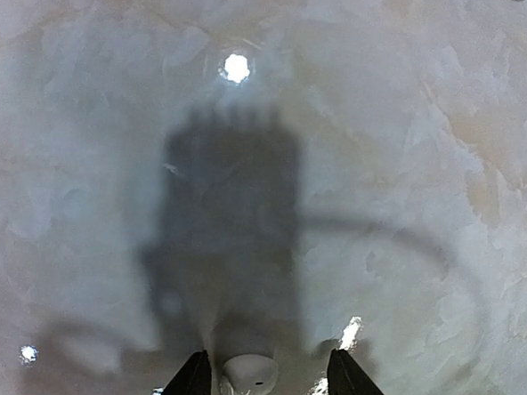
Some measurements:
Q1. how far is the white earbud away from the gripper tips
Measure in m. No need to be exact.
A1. 0.01 m

